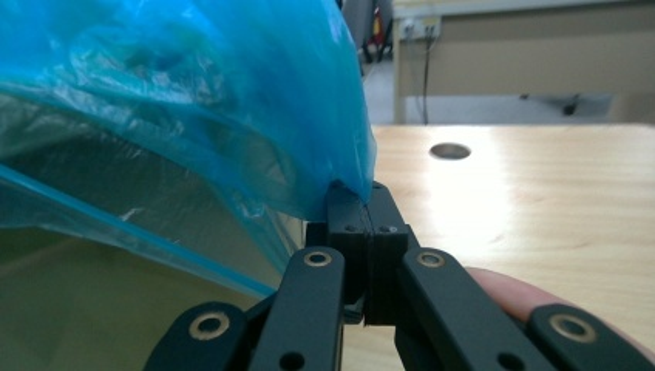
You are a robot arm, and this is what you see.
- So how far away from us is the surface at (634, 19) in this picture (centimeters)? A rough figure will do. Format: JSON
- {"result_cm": 125}
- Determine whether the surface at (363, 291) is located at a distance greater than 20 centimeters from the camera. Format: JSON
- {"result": false}
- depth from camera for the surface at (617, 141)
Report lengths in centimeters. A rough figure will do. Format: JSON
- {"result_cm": 40}
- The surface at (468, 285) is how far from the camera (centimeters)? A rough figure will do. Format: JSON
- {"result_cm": 6}
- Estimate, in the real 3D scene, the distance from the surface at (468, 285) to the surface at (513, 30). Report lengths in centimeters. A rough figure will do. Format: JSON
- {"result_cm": 161}
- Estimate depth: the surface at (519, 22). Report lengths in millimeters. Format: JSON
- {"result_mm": 1327}
